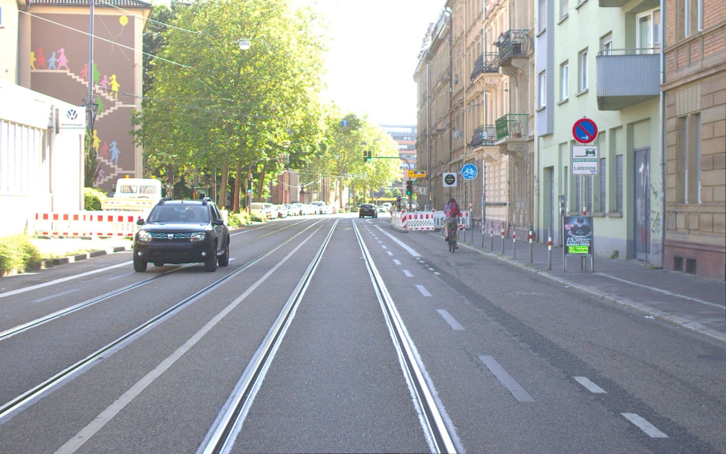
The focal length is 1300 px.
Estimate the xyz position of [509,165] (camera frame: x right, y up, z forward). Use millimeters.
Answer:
(7155, 2692, 62129)

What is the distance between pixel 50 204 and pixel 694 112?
108 feet

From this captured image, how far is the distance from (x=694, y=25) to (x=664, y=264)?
5.69 meters

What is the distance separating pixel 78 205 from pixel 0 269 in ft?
108

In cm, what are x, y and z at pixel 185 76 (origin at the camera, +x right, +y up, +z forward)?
(-1067, 878, 7871)

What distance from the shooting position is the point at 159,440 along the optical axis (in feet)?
27.0

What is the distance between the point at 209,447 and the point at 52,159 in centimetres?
4780

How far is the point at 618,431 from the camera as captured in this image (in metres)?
8.92

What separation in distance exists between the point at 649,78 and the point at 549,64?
17993 millimetres

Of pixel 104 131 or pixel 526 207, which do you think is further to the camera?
pixel 104 131

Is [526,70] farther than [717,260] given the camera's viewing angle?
Yes

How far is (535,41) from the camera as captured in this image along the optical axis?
53210mm

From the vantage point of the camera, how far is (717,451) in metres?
8.39

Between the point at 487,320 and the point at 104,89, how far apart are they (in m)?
54.4

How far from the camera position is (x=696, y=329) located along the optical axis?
54.7 ft

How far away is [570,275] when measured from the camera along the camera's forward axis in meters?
28.0

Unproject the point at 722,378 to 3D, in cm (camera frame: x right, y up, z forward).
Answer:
(332, -142, 1190)

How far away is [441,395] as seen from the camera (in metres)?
10.3

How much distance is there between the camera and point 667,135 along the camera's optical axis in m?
30.5

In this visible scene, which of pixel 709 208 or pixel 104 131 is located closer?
pixel 709 208

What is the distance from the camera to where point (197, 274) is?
2666cm

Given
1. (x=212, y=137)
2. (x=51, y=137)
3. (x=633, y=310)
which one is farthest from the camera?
(x=212, y=137)

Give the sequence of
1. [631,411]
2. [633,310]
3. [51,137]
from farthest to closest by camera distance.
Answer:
[51,137] > [633,310] > [631,411]
